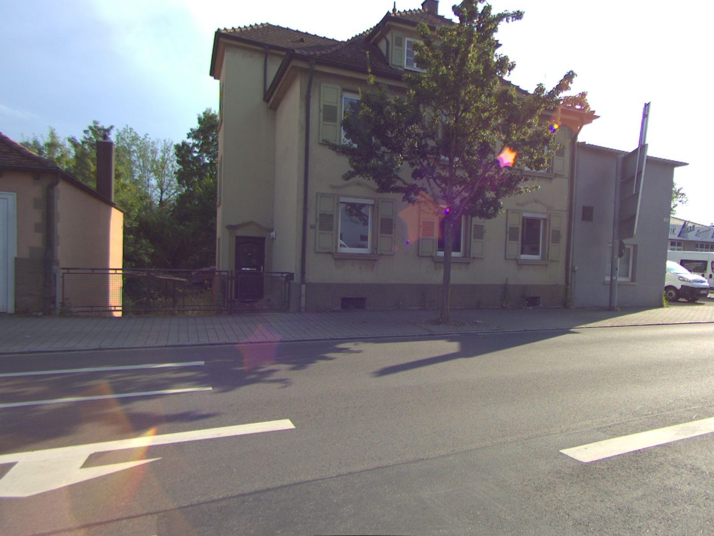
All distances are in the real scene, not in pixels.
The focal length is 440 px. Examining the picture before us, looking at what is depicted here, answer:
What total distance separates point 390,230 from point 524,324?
14.9 feet

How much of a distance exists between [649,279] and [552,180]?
632 centimetres

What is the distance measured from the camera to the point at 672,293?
20.2 meters

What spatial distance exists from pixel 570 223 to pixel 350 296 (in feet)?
28.4

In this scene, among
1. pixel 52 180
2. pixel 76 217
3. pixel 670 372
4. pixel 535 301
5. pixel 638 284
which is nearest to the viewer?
pixel 670 372

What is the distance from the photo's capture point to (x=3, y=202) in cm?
973

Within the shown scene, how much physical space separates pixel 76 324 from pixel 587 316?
12997 mm

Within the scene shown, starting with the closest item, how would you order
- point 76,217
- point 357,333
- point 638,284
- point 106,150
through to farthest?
point 357,333 < point 76,217 < point 638,284 < point 106,150

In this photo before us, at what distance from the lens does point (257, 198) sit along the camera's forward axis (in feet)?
49.2

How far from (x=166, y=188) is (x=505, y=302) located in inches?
2439

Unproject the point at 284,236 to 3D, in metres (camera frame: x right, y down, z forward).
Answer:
(-2.12, -0.90, 12.93)

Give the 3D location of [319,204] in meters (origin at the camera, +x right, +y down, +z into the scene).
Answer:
(-1.04, -1.70, 12.20)

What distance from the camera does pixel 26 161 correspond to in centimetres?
968

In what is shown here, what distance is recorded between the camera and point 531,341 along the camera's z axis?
8.84 meters

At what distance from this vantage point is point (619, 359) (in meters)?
7.21

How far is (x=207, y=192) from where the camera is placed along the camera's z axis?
4213cm

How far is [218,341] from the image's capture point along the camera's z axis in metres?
8.12

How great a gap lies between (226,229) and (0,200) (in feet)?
19.9

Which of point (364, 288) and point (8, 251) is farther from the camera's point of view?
point (364, 288)

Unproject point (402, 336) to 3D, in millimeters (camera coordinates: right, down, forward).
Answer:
(923, 1338, 8939)

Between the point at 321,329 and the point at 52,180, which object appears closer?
the point at 321,329

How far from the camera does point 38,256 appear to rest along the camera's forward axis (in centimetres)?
995

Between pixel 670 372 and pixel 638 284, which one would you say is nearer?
pixel 670 372
